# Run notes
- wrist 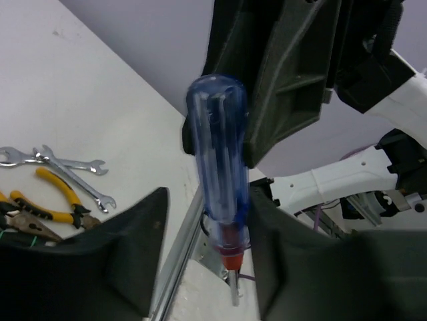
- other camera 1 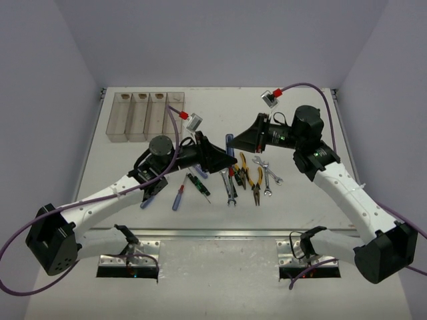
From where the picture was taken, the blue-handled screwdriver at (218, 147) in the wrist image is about 10.4 cm away.
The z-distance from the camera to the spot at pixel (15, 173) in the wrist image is 36.0 cm.
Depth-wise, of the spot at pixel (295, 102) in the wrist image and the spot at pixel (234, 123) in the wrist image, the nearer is the spot at pixel (234, 123) in the wrist image.
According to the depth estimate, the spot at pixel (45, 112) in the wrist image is 43.8 cm from the camera.
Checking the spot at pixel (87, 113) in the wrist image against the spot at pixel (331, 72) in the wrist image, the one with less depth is the spot at pixel (331, 72) in the wrist image.
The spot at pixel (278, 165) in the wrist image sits 79.7 cm from the camera.
